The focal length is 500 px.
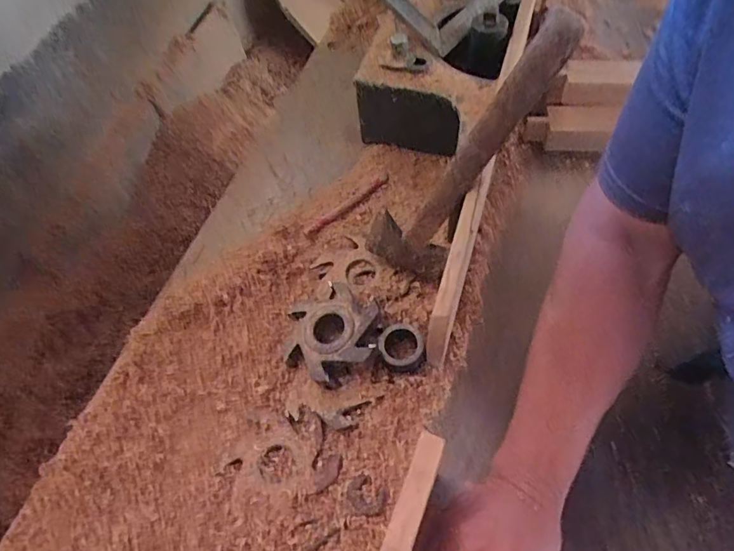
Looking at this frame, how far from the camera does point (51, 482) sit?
489 millimetres

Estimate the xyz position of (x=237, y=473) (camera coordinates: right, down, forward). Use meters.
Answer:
(-0.127, 0.193, 0.487)

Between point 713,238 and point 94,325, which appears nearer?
point 713,238

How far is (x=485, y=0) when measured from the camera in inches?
25.95

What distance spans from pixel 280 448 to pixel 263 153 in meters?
0.440

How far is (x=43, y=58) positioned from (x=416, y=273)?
911 mm

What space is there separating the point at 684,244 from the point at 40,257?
3.838 feet

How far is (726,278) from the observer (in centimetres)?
31.3

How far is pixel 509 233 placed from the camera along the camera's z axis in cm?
62.8

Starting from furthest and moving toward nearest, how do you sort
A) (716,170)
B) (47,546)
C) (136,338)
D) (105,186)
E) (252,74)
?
1. (252,74)
2. (105,186)
3. (136,338)
4. (47,546)
5. (716,170)

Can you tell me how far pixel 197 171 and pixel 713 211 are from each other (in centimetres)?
122.8

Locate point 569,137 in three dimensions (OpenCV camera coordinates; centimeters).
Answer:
(26.8, -18.3, 66.2)

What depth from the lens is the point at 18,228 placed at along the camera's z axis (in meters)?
1.024

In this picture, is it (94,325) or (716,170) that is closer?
(716,170)

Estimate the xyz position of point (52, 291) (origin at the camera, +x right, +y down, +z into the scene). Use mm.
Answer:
(-674, 33, 1069)

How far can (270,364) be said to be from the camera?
539 mm

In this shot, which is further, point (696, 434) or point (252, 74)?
point (252, 74)

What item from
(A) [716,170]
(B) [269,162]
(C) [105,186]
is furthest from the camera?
(C) [105,186]

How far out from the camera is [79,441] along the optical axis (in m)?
0.506

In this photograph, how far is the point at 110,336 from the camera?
1.132m

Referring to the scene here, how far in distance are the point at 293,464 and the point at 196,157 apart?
3.350 ft

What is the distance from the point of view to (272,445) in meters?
0.497

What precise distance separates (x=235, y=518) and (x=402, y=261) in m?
0.308
